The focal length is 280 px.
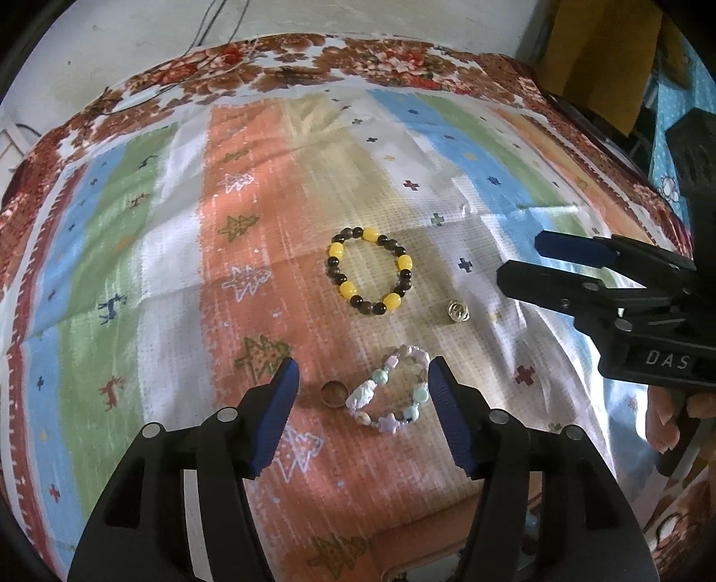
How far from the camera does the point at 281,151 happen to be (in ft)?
1.02

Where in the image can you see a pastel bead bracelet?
[389,394]

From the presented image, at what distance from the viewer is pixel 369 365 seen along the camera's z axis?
0.630 ft

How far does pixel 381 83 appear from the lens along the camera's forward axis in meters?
0.50

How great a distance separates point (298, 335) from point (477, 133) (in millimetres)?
489

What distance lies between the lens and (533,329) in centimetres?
22.3

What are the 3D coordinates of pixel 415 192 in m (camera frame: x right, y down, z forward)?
(0.058, -0.115, 0.289)

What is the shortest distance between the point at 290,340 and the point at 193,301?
9.2 cm

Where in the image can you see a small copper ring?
[334, 394]

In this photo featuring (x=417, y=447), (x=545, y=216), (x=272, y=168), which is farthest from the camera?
(x=545, y=216)

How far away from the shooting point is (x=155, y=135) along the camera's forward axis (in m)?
0.32

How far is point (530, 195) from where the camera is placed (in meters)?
0.34

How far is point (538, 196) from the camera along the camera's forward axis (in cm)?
34.6

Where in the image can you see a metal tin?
(402, 570)

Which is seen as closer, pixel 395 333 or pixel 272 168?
pixel 395 333

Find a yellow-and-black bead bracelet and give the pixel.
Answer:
(368, 276)

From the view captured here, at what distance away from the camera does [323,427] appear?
0.17m

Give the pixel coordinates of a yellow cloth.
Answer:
(600, 53)

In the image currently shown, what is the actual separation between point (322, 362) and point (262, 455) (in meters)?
0.12

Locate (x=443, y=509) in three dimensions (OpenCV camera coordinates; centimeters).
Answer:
(5.6, 14.7, 14.2)

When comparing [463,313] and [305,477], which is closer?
[305,477]

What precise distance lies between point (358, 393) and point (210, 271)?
162 mm

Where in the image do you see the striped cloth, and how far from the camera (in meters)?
(251, 313), 0.201 meters
